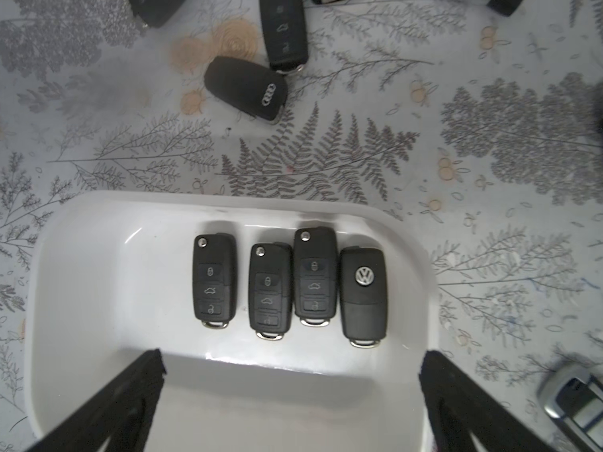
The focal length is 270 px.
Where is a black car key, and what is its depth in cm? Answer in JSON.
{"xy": [214, 263], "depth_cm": 20.4}
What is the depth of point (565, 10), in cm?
19.7
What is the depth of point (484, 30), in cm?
20.3
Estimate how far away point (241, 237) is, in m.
0.22
